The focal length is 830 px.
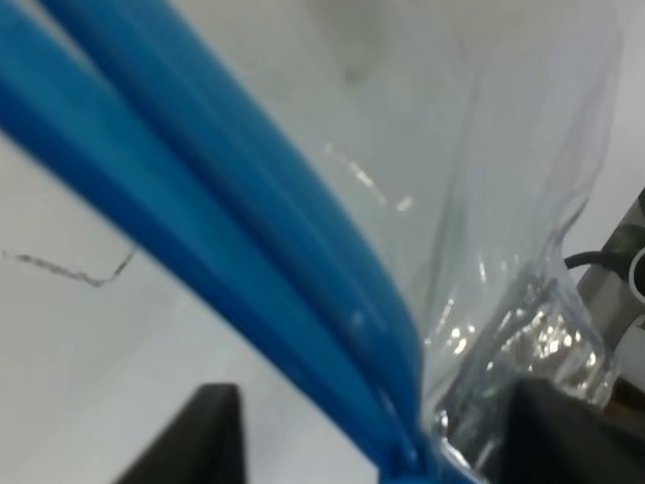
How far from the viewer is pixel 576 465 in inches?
4.14

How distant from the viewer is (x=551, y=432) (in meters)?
0.115

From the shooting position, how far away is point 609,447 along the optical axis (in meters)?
0.100

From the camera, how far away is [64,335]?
21.2 cm

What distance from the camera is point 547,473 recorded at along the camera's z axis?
11.8 cm

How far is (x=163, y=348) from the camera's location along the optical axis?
0.246 meters

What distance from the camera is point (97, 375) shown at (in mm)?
228

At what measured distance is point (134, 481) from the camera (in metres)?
0.093

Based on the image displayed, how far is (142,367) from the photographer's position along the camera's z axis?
0.242 m
